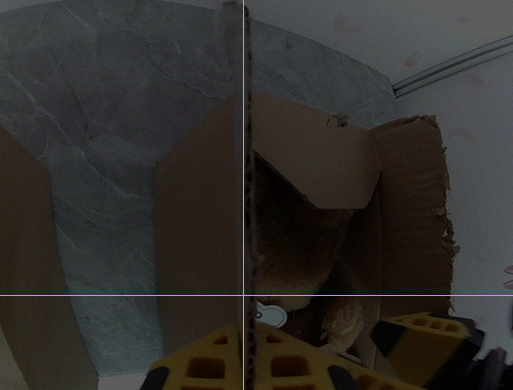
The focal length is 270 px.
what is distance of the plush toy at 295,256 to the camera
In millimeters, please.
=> 192 millimetres
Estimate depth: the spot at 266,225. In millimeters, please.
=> 186 millimetres
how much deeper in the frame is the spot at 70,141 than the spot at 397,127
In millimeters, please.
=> 48 millimetres
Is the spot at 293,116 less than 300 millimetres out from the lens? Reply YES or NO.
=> YES
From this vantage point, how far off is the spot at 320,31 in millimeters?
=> 411 millimetres
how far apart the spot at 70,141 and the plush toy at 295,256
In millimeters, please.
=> 248 millimetres
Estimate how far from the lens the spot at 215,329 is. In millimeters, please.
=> 131 millimetres
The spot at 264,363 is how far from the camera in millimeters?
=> 64 millimetres
